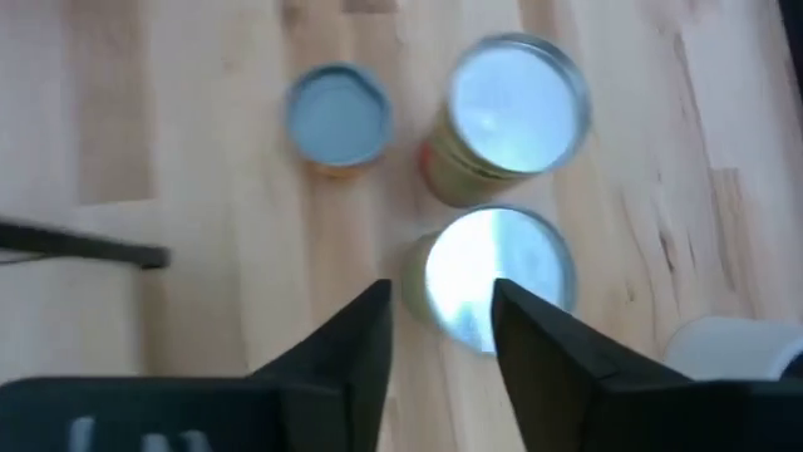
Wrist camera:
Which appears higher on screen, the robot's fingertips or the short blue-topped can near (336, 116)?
the short blue-topped can near (336, 116)
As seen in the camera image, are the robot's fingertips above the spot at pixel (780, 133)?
no
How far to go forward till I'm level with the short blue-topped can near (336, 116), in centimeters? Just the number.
15.9
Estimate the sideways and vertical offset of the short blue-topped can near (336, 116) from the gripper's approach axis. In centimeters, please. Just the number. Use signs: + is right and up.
-5.4, 3.2
